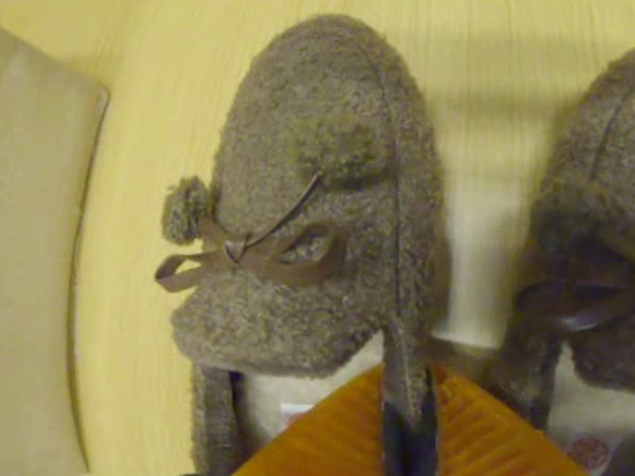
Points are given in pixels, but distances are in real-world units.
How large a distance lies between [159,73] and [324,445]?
0.216 m

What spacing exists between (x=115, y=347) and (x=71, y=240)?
0.219ft

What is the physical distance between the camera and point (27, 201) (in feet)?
0.648

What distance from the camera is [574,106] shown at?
6.55 inches

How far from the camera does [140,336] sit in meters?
0.213

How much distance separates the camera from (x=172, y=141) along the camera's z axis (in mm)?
219

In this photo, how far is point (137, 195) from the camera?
0.222 meters

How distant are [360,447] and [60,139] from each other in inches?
8.27

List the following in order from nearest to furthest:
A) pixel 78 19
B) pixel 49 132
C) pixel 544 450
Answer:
pixel 544 450 → pixel 49 132 → pixel 78 19

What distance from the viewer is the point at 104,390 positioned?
0.218 meters

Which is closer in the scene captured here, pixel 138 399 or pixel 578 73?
pixel 578 73

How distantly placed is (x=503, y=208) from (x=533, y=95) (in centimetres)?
5.8

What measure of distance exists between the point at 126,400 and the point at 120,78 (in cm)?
19.5

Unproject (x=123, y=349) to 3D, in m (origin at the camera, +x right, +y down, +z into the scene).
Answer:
(-0.099, 0.066, 0.216)

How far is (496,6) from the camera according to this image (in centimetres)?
18.2

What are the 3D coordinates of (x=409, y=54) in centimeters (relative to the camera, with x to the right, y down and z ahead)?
(3.8, -9.2, 19.0)

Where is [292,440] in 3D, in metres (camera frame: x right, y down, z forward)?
(-0.009, 0.057, 0.106)

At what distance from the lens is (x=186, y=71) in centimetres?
22.4

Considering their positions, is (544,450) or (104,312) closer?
(544,450)

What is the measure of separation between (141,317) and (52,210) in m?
0.076

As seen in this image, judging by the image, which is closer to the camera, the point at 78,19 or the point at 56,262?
the point at 56,262

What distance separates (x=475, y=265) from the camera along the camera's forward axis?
6.64 inches

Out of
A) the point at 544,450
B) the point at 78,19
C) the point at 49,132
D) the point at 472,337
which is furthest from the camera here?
the point at 78,19
